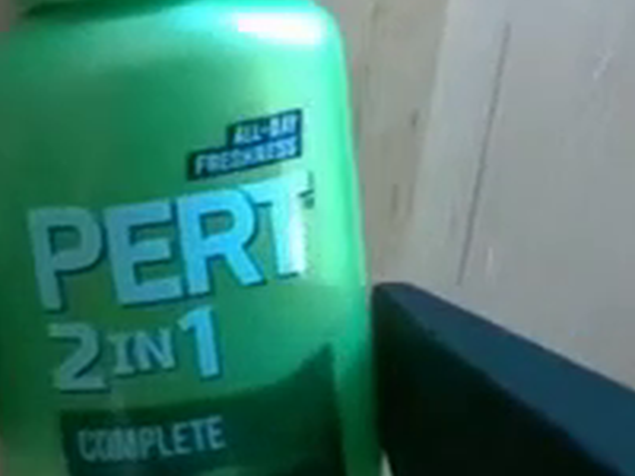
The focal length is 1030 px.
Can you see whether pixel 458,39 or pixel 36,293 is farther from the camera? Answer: Pixel 458,39.
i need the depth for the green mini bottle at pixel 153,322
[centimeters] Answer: 8.4 cm.
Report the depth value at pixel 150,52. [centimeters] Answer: 8.0 cm.
